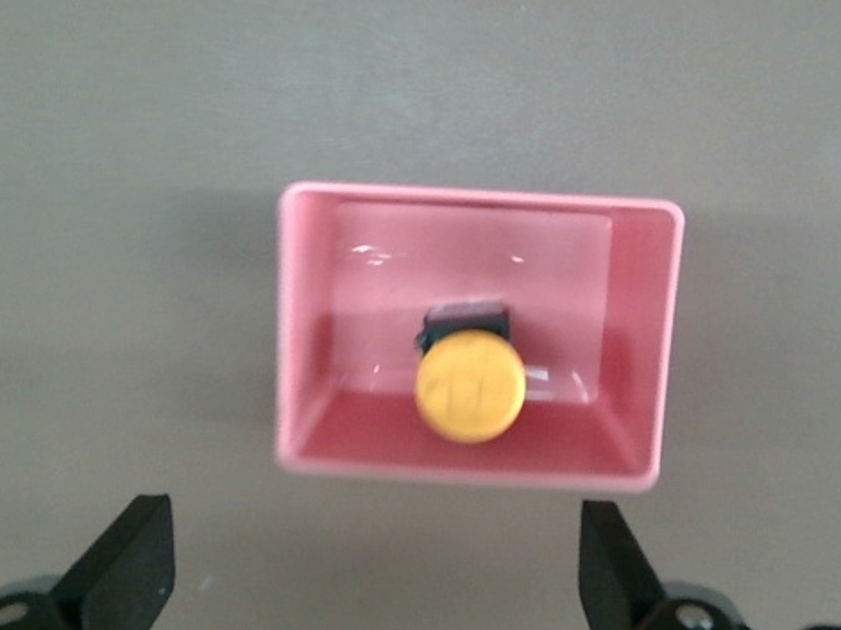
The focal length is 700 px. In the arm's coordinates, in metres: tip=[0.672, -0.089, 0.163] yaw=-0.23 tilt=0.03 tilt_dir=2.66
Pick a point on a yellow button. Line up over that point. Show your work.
Yellow button: pixel (469, 387)
Going straight down, the gripper lands at: (412, 355)
Offset right in the picture ≈ 0.024 m
Offset up in the picture ≈ 0.008 m, after correcting for the viewing angle (in raw pixels, the point is below the landing spot)
Picture right, in the arm's axes = (cos(yaw), sin(yaw)) = (cos(-0.23), sin(-0.23)) = (0.974, -0.228)
Picture up, in the arm's axes = (-sin(yaw), cos(yaw)) = (0.228, 0.974)
Move = offset right × picture right + offset up × picture up = 0.024 × (0.974, -0.228) + 0.008 × (0.228, 0.974) = (0.025, 0.002) m
Goal = tip + move = (0.672, -0.089) + (0.025, 0.002) = (0.697, -0.087) m
Distance to move = √(0.025² + 0.002²) = 0.025 m
Already lined up (within 0.02 m)? 0.025 ≥ 0.02, so no
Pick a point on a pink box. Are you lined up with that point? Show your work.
Pink box: pixel (577, 290)
Going straight down, the gripper lands at: (412, 355)
Offset right in the picture ≈ 0.076 m
Offset up in the picture ≈ 0.030 m
Picture right, in the arm's axes = (cos(yaw), sin(yaw)) = (cos(-0.23), sin(-0.23)) = (0.974, -0.228)
Picture up, in the arm's axes = (-sin(yaw), cos(yaw)) = (0.228, 0.974)
Move = offset right × picture right + offset up × picture up = 0.076 × (0.974, -0.228) + 0.030 × (0.228, 0.974) = (0.081, 0.012) m
Goal = tip + move = (0.672, -0.089) + (0.081, 0.012) = (0.753, -0.077) m
Distance to move = √(0.081² + 0.012²) = 0.082 m
Lined up (within 0.02 m)? 0.082 ≥ 0.02, so no
